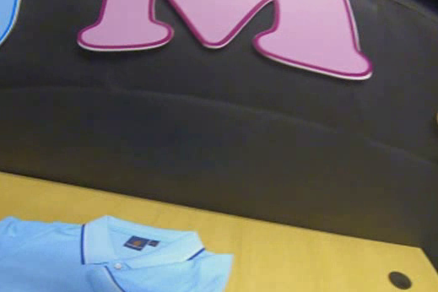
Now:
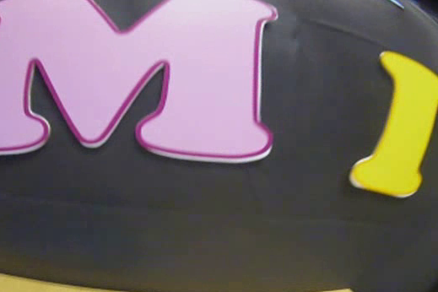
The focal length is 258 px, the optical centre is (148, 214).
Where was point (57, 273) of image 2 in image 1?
[146, 187]
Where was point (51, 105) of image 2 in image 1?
[174, 16]
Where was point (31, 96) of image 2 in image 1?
[155, 10]
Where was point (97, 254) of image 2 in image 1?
[197, 157]
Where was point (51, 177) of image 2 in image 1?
[164, 77]
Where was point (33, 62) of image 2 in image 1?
out of view
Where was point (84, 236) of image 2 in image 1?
[188, 137]
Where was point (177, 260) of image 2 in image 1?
[271, 173]
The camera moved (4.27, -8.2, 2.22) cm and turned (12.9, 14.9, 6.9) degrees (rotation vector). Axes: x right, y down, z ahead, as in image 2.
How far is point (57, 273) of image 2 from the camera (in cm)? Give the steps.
In image 1: (146, 187)
Lens distortion: too large to triangulate
Estimated depth ≈ 43.1 cm
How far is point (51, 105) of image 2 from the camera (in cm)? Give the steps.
In image 1: (174, 16)
Lens distortion: too large to triangulate
Estimated depth ≈ 25.8 cm
